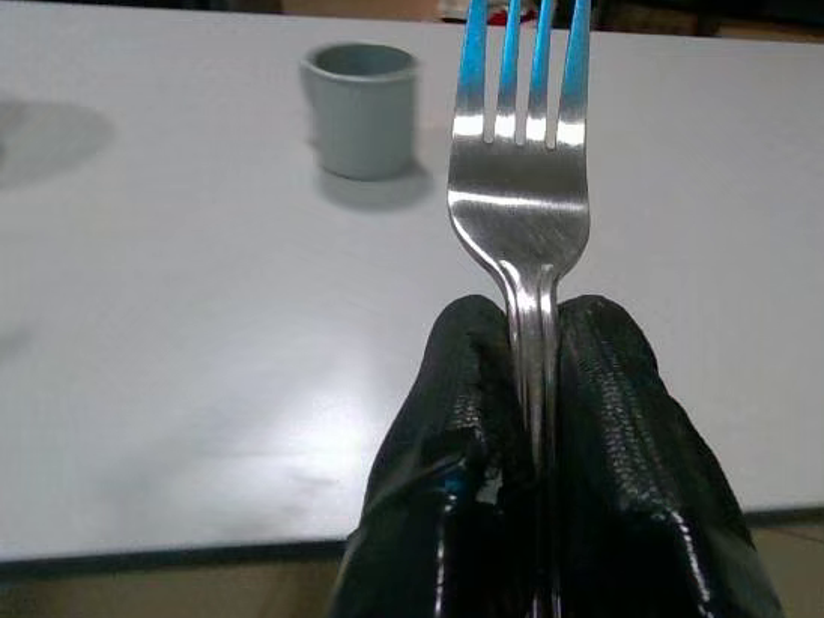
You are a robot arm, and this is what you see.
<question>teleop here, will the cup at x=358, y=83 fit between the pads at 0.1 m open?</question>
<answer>yes</answer>
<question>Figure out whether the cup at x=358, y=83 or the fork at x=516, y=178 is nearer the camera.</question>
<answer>fork</answer>
